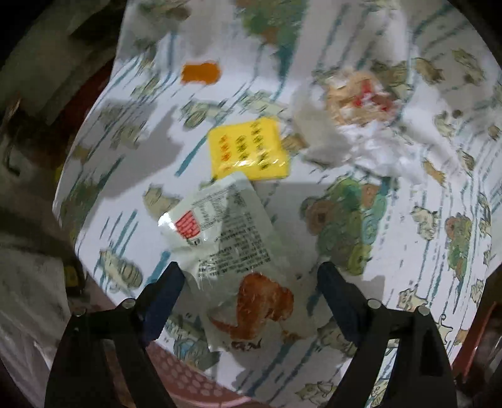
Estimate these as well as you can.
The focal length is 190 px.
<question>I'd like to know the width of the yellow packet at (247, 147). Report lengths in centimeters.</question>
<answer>I'd estimate 5.7 cm.</answer>
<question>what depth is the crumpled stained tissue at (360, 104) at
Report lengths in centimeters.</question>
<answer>It's 10.0 cm away.</answer>
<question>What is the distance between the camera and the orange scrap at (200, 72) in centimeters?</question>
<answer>Looks like 16.7 cm.</answer>
